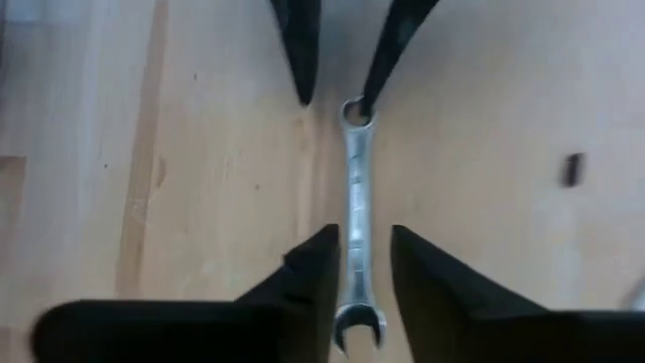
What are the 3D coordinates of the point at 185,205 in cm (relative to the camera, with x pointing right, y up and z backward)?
(-7.8, -1.1, -18.2)

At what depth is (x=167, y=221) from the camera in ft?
0.60

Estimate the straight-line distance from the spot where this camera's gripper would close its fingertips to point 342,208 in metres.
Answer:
0.06

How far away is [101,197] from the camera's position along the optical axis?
0.19 meters

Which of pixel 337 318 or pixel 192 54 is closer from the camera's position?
pixel 337 318

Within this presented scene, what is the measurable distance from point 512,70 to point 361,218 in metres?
0.11

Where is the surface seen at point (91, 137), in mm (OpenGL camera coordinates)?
(-142, 29, -197)

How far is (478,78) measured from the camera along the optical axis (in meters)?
0.16

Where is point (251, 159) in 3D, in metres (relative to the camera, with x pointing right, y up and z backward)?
(-0.040, 0.014, -0.179)

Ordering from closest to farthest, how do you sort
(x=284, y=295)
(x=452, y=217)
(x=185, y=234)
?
1. (x=284, y=295)
2. (x=452, y=217)
3. (x=185, y=234)

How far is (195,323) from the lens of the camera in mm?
35

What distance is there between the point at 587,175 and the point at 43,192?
0.30 meters

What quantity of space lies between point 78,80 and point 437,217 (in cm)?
23.0

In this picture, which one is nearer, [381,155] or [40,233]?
[381,155]

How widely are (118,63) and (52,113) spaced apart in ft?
0.17

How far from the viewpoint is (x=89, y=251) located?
0.616 feet

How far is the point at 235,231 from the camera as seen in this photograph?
175 millimetres

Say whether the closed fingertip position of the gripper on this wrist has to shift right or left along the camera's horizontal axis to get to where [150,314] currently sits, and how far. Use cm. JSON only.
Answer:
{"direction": "left", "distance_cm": 2.9}

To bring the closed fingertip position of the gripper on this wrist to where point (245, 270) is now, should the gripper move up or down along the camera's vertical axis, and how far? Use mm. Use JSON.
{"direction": "down", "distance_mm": 26}

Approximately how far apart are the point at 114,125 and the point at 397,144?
0.549ft

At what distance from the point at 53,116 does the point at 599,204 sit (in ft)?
1.01

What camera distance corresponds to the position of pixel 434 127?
165 mm

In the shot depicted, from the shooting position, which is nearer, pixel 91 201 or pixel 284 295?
pixel 284 295

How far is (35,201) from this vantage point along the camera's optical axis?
198 mm

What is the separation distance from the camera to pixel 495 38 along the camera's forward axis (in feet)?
0.54

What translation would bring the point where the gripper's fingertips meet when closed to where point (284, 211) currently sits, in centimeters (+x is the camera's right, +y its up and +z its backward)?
(-3.2, 0.5, -6.3)

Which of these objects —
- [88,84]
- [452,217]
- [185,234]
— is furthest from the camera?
[88,84]
